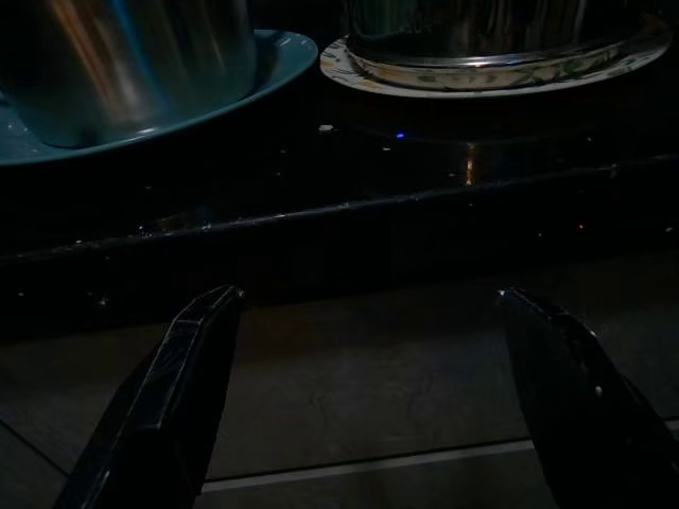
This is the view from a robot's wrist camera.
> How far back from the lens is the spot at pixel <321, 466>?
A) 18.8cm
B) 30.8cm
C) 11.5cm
B) 30.8cm
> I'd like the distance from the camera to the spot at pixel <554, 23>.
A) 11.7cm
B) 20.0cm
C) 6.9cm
B) 20.0cm
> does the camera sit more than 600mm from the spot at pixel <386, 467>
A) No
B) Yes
A) No
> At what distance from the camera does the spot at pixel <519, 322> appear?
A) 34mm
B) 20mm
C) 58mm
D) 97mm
D) 97mm
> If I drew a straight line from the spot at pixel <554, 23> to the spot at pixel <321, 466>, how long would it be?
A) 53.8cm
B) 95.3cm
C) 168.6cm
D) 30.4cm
D) 30.4cm
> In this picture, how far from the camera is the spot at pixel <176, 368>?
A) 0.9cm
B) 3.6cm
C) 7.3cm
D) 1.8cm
C) 7.3cm
